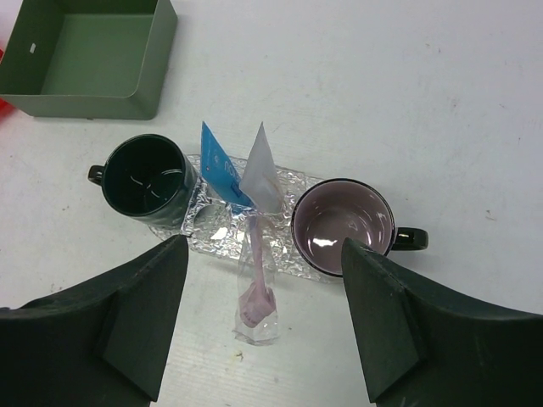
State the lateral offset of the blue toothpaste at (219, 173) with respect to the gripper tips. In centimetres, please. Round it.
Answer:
Left by 4 centimetres.
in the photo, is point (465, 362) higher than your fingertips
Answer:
No.
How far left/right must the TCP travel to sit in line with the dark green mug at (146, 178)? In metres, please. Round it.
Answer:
Left by 0.14 metres.
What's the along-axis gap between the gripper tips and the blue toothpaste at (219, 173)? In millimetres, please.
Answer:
About 114 millimetres.
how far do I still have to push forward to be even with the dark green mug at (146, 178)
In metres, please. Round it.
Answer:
About 0.20 metres.
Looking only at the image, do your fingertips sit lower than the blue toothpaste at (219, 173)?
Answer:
Yes.
